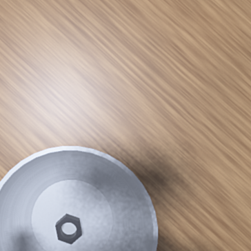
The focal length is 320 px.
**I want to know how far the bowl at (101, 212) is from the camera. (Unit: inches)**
Looks like 10.2 in.

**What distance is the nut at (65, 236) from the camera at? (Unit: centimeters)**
It's about 24.8 cm away.

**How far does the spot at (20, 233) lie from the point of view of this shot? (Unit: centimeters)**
It's roughly 24.3 cm from the lens.

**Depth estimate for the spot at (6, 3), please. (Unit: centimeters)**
It's 25.5 cm away.

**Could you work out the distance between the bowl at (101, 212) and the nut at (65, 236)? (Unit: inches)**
Looks like 1.3 in.

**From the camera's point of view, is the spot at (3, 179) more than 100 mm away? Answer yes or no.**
Yes

